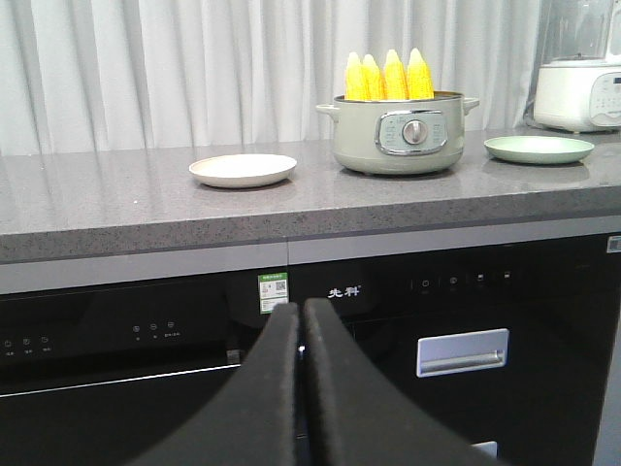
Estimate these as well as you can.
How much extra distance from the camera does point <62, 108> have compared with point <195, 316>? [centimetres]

46.9

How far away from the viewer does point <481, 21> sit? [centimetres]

130.1

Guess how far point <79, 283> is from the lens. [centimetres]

67.9

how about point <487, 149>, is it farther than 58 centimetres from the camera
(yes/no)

yes

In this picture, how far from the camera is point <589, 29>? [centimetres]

123.1

